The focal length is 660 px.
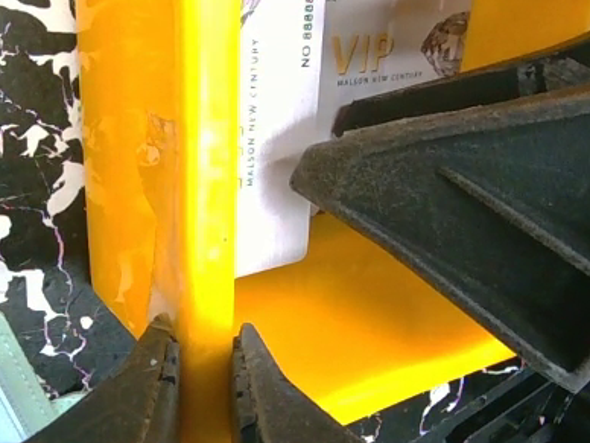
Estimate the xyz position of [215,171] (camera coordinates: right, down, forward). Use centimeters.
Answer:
(-1.4, -0.8, 11.2)

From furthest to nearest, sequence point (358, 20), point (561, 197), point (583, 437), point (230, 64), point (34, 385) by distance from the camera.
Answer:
point (583, 437) > point (358, 20) > point (34, 385) > point (561, 197) > point (230, 64)

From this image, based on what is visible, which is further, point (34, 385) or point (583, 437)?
point (583, 437)

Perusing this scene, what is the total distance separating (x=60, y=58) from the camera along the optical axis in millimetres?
165

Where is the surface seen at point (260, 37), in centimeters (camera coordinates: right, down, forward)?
(-0.9, -4.5, 16.4)

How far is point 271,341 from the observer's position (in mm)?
173

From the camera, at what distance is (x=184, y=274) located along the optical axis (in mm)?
118

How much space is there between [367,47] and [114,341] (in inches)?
4.93

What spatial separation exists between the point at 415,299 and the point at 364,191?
5.1 cm

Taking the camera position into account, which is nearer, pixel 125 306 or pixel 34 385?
pixel 125 306

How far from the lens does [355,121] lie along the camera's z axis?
218 mm

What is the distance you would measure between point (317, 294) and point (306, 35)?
7.3cm

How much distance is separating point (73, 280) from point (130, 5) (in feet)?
0.292

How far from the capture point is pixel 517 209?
14.9cm

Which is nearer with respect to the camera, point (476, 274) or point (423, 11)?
point (476, 274)

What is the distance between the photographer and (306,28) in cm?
17.2

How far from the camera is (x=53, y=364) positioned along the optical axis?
19.3 centimetres

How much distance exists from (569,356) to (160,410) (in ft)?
0.326

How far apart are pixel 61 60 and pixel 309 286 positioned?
0.095 metres

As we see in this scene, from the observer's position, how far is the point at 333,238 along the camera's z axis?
0.227 meters

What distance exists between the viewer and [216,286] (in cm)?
12.0

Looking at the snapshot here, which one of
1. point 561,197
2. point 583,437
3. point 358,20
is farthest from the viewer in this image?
point 583,437

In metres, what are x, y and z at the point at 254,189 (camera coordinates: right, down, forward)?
(-0.011, -0.008, 0.178)
